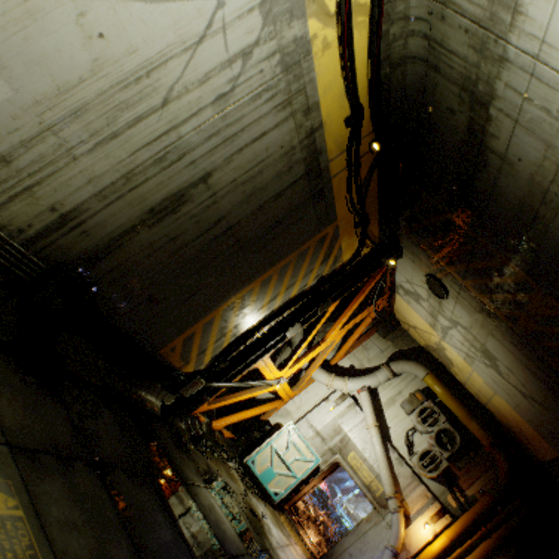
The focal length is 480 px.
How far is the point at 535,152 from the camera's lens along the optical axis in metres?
6.51

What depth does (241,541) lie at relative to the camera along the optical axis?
9145mm

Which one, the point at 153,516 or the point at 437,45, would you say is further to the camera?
the point at 437,45

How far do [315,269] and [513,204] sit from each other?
4.48m

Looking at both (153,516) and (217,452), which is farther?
(217,452)

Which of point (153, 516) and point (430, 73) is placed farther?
point (430, 73)

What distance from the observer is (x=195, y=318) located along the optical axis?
9206mm

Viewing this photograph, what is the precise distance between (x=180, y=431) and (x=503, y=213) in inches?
314

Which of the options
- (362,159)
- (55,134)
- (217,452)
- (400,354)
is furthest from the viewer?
(400,354)

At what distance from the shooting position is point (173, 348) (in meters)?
9.47

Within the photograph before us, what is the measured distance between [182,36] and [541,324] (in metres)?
8.05

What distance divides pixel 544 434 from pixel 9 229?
1289 centimetres

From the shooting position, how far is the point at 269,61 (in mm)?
6138

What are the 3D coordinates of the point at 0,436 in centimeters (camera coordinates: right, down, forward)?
(-263, 151, 467)

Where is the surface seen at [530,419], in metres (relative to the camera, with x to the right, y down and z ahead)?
(6.81, 3.81, 12.30)

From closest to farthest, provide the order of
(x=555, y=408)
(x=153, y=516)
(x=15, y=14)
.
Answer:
(x=15, y=14) → (x=153, y=516) → (x=555, y=408)

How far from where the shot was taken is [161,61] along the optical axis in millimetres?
5317

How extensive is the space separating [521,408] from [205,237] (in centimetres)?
988

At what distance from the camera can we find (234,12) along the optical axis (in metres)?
5.41

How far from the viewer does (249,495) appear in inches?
497

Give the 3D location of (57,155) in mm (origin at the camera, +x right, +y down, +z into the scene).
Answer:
(-2375, -1329, 5366)

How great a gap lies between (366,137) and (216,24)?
3.81 m

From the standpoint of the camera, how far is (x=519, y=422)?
42.8ft
